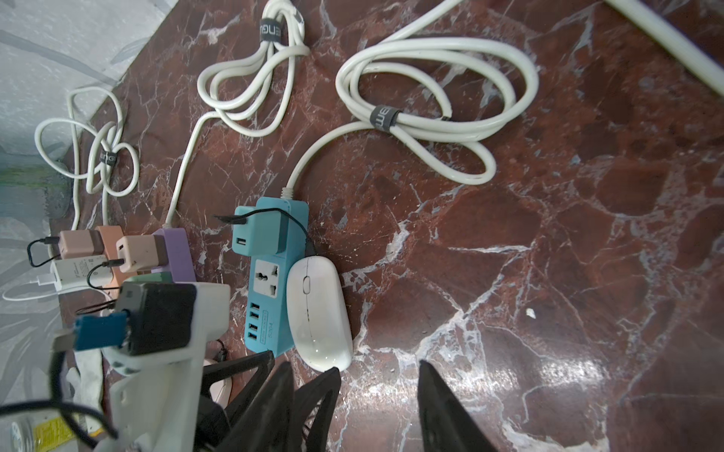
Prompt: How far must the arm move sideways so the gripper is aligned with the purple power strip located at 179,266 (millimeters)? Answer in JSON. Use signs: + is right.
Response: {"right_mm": -249}

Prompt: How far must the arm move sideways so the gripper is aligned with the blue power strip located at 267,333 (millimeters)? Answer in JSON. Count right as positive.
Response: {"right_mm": -93}

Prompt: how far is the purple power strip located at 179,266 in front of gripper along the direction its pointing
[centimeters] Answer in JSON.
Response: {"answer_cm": 23.6}

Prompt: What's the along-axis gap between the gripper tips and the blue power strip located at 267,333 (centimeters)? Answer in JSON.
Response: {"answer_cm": 13.3}

